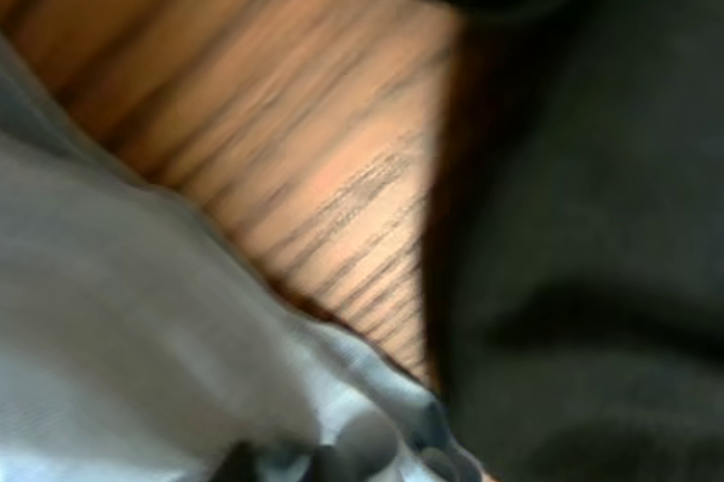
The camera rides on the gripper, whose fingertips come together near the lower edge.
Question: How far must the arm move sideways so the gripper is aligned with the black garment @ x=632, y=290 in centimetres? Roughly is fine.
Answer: 7 to the right

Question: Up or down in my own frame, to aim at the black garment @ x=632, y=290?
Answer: up

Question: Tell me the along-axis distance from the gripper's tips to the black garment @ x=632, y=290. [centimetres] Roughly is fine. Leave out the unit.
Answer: 3

